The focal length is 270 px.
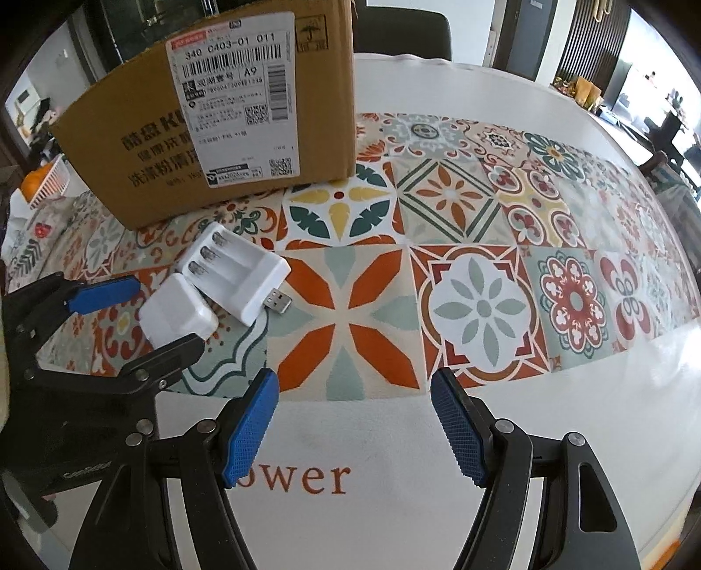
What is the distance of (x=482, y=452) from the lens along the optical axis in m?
0.07

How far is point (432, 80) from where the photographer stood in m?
0.31

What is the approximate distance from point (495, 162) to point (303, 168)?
0.19 metres

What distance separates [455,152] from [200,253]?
24.6 cm

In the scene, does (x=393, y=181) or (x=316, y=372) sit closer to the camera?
(x=316, y=372)

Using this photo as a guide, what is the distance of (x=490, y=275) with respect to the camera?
172mm

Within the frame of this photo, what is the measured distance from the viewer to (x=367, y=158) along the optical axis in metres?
0.22

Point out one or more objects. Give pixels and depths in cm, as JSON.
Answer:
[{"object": "patterned worktop", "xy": [482, 307], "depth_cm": 16.3}]

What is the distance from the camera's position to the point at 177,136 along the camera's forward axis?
129mm

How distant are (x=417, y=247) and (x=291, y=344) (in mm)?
106

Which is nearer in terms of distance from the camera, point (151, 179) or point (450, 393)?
point (450, 393)

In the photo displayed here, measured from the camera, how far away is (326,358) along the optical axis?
0.15m

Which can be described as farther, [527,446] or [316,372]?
[316,372]

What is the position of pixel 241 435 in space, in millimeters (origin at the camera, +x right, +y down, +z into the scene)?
(-36, 42, 73)

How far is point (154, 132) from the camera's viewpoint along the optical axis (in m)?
0.12

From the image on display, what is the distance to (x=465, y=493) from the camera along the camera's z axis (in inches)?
4.69

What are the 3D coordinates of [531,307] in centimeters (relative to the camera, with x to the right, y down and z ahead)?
(12.5, 0.4, 16.1)

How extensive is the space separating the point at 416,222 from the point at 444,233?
0.86 inches
